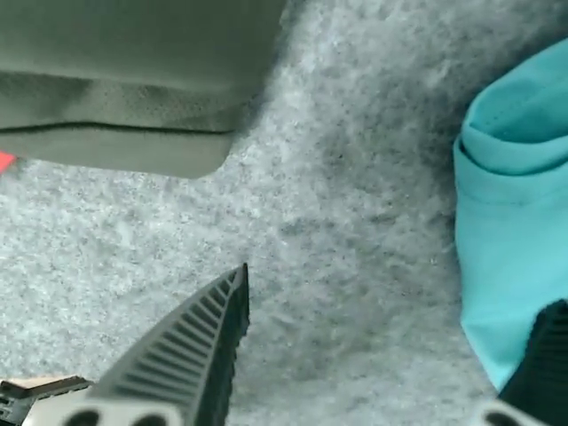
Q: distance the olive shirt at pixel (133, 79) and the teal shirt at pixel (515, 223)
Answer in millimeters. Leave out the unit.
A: 126
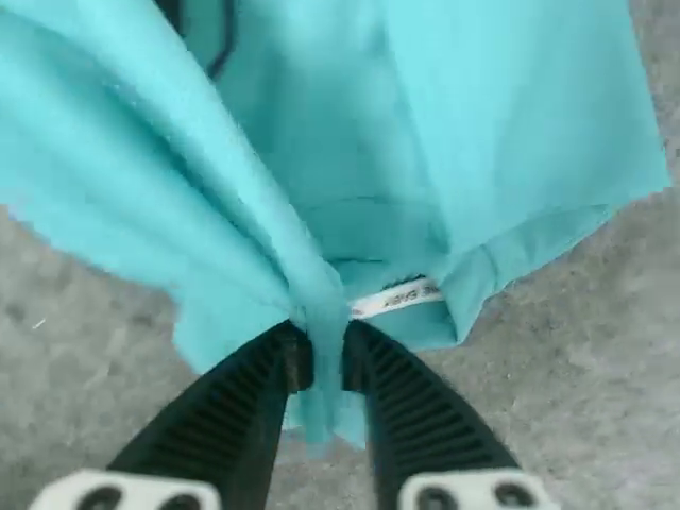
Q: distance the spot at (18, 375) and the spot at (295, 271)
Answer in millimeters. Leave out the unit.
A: 114
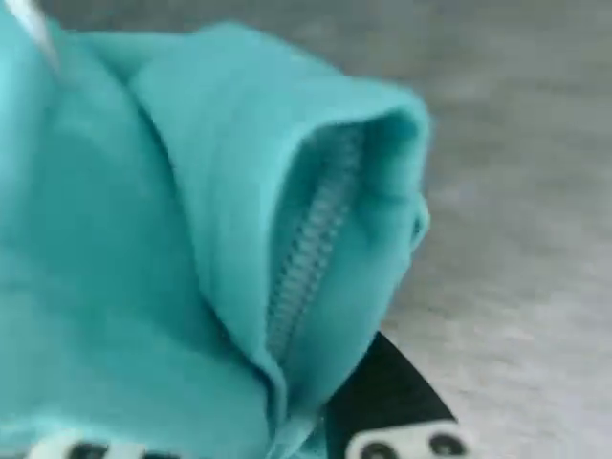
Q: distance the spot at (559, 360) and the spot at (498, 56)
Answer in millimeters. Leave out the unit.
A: 128
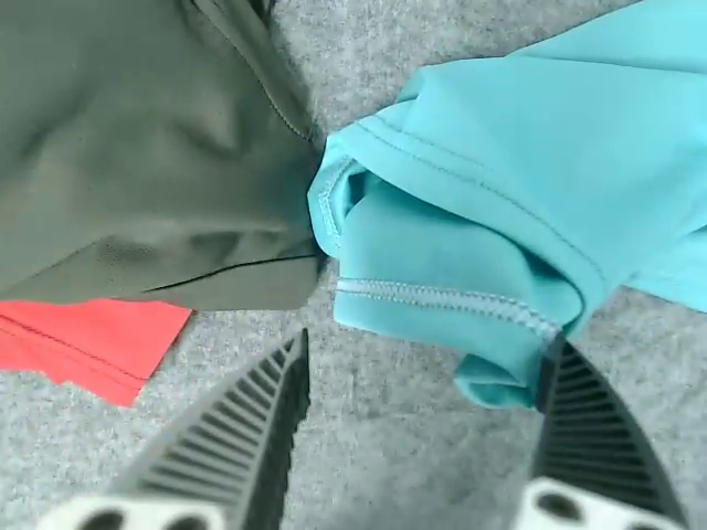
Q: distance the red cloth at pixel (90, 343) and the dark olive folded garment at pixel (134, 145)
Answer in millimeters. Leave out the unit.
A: 93
